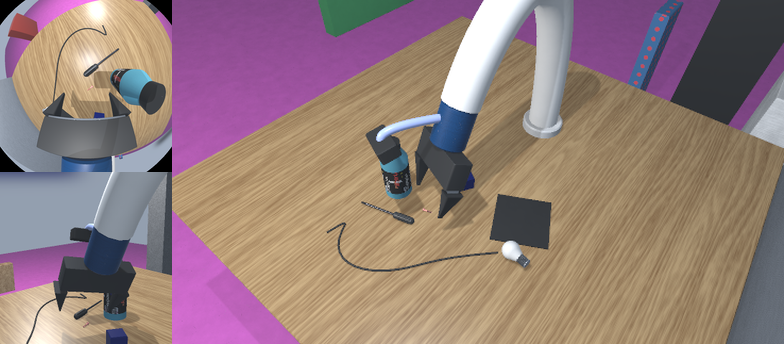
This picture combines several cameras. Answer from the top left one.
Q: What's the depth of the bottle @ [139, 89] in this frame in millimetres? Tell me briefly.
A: 50mm or so.
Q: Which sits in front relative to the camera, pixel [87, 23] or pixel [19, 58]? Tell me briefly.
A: pixel [87, 23]
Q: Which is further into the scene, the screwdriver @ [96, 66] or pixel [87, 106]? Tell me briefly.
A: The farther one is pixel [87, 106].
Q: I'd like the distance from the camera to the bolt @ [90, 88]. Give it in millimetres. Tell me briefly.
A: Estimated at 167mm.
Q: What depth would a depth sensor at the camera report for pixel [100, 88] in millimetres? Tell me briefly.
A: Close to 167mm.
